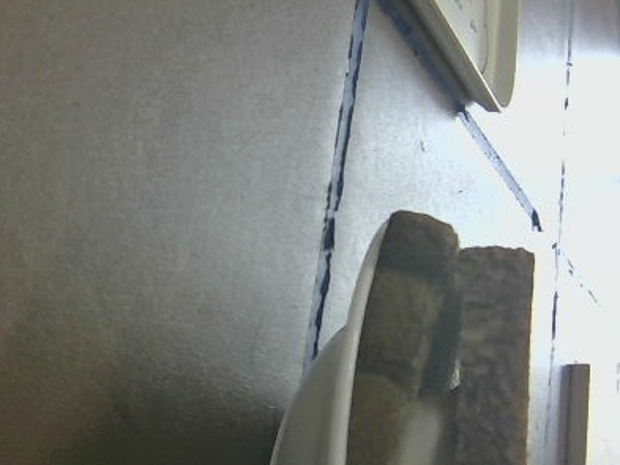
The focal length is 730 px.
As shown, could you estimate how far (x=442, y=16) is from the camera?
0.334m

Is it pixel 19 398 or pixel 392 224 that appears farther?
pixel 392 224

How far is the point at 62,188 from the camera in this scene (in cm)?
15.9

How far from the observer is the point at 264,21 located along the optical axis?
23.2cm

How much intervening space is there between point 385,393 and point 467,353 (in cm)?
1.9

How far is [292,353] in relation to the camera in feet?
0.794

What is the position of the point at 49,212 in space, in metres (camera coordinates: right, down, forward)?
(-0.056, -0.004, 0.155)

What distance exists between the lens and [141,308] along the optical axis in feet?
0.588

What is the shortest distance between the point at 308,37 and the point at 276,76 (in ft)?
0.089

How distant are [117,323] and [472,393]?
0.082 m

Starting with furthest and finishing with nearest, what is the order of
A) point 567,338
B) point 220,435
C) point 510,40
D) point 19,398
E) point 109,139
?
point 567,338, point 510,40, point 220,435, point 109,139, point 19,398

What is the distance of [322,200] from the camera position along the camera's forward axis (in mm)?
263

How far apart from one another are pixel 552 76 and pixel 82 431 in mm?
538

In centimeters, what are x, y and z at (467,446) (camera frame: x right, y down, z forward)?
(3.2, 4.3, 14.9)

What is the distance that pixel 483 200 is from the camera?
1.435ft

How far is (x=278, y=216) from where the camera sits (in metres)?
0.237

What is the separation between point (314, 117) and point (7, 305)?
0.142 metres

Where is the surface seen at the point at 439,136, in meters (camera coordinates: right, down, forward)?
(0.065, -0.048, 0.373)

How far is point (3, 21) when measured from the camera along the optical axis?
0.479ft

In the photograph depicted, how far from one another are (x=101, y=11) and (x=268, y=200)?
8.3 cm

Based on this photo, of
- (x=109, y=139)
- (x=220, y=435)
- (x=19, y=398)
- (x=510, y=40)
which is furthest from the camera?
(x=510, y=40)

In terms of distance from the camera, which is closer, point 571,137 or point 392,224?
point 392,224

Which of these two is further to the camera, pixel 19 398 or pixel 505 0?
pixel 505 0
